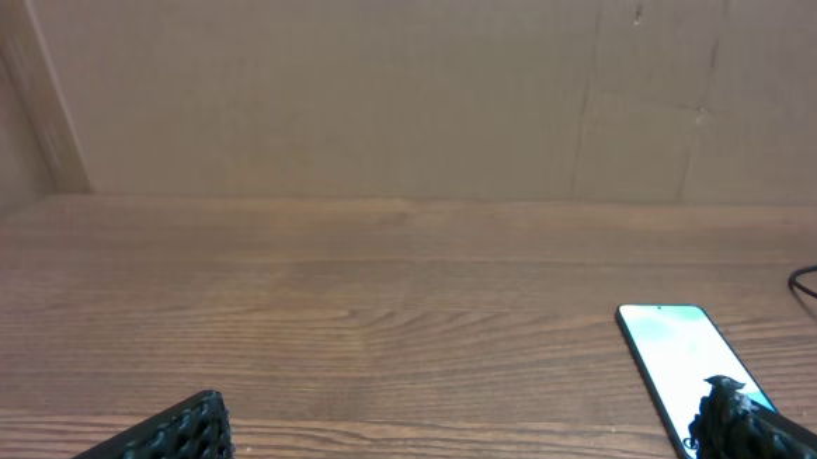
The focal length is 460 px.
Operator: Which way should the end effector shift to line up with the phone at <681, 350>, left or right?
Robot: I'm going with right.
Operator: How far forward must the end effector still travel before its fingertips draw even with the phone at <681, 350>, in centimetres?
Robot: 21.3 cm ahead.
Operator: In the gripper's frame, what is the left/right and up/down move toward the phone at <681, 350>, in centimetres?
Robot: You'd move 17.9 cm to the right and 15.0 cm down.
